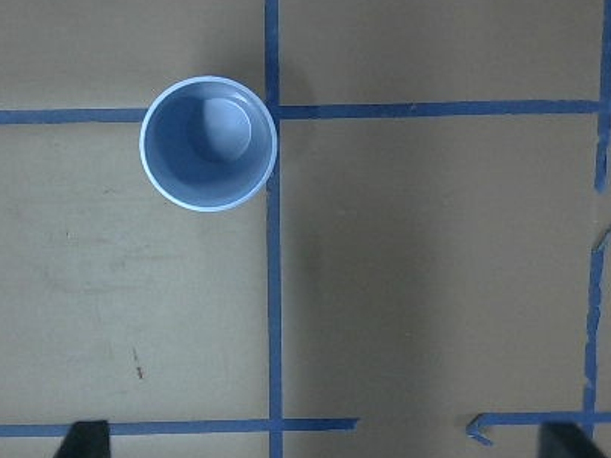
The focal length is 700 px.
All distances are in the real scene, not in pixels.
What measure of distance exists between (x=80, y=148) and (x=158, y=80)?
0.244 ft

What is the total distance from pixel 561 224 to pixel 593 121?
0.255 feet

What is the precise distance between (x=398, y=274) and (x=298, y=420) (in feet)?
0.45

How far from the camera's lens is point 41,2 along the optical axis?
1.543 feet

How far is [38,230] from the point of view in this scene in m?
0.50

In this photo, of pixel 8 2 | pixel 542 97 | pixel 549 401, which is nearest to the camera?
pixel 8 2

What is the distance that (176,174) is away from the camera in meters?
0.45

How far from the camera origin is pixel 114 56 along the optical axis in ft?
1.58

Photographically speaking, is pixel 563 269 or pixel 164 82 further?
pixel 563 269

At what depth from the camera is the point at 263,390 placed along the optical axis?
0.54 m

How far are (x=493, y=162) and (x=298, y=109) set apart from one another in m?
0.15

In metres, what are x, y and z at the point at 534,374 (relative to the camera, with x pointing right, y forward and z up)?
(0.173, 0.551, -0.110)

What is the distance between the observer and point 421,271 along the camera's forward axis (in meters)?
0.53

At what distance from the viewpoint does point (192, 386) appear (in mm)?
534

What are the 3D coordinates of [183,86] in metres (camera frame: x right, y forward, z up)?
(-0.071, 0.401, 0.083)

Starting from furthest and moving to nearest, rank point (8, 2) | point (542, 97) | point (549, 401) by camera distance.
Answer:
1. point (549, 401)
2. point (542, 97)
3. point (8, 2)

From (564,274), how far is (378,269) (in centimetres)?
13.8

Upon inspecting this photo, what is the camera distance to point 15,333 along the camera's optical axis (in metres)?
0.52

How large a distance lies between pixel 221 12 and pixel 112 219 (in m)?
0.17

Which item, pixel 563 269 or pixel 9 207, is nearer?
pixel 9 207

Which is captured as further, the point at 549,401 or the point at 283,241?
the point at 549,401

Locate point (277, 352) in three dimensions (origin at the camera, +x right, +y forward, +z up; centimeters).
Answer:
(-2.1, 53.3, -9.3)

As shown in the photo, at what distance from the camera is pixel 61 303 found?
514 millimetres
